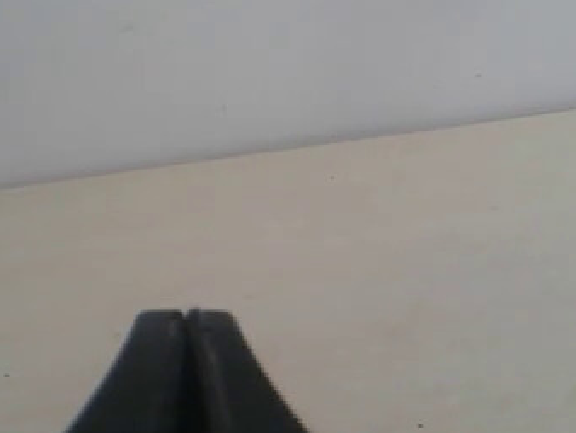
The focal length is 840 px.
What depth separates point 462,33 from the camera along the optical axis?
0.77 m

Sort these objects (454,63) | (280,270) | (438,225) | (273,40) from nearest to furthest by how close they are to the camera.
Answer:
(280,270), (438,225), (273,40), (454,63)

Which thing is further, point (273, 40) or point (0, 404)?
point (273, 40)

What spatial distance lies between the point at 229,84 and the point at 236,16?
0.06 meters

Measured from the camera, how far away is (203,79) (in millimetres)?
697

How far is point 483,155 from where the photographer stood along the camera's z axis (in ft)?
2.43

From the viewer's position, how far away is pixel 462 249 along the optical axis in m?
0.60

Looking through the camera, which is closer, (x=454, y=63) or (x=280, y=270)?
(x=280, y=270)

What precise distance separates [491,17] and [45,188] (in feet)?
1.39

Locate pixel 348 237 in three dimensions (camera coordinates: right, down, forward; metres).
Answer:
(0.042, 0.015, 0.611)

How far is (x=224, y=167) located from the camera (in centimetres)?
71.4

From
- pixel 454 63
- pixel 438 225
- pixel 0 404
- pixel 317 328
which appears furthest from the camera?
pixel 454 63

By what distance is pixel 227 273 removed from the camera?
1.855 feet

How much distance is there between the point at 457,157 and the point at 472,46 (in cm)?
11.3

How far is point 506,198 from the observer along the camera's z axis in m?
0.67

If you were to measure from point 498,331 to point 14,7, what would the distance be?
40.6 centimetres

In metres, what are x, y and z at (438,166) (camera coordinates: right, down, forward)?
(0.125, -0.043, 0.722)

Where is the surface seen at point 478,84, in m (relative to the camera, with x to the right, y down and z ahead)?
(0.175, -0.124, 0.804)

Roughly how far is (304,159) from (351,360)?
0.915ft

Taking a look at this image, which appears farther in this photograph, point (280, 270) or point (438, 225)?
point (438, 225)

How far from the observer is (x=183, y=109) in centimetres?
70.4

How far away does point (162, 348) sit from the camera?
10.2cm
